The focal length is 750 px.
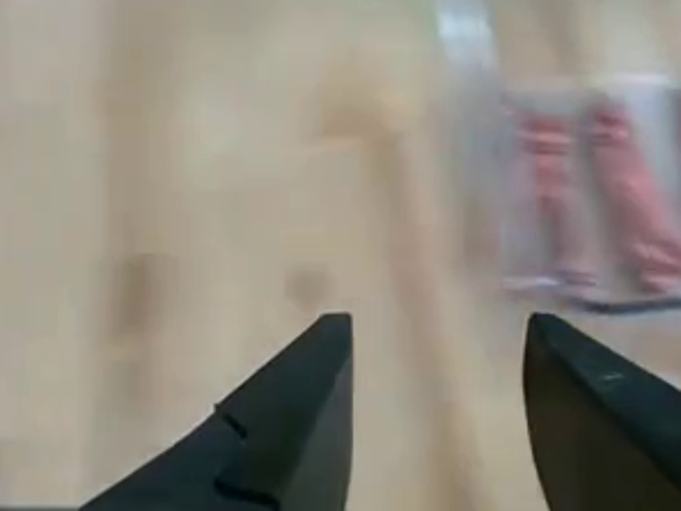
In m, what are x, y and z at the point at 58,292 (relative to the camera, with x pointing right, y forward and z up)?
(-0.107, 0.290, -0.014)

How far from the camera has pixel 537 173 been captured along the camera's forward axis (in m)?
0.326

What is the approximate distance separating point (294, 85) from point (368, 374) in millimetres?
134

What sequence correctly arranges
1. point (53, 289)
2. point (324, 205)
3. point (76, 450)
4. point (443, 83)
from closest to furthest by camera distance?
point (76, 450), point (53, 289), point (324, 205), point (443, 83)

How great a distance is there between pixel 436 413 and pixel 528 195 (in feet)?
0.342

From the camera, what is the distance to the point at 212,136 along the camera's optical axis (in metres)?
0.321

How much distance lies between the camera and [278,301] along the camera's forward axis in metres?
0.295

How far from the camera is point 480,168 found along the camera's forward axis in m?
0.326

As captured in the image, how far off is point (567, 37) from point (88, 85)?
8.89 inches

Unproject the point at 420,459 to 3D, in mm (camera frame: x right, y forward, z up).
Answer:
(30, 276, -75)

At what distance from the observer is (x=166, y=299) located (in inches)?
11.49

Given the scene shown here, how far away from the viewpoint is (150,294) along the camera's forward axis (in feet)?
0.958

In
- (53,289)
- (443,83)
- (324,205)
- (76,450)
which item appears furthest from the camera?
(443,83)

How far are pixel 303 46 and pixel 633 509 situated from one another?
30.0 centimetres

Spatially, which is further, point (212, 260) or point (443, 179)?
point (443, 179)

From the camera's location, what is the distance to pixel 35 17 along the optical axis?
337mm

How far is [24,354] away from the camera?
279 mm

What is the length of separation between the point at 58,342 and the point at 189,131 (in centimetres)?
10.1

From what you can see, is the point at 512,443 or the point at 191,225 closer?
the point at 512,443

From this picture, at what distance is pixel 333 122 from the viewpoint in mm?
329

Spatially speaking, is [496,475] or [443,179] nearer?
[496,475]

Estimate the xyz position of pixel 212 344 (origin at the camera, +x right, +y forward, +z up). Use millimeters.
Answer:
(-48, 286, -34)

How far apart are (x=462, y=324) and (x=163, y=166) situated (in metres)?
0.139
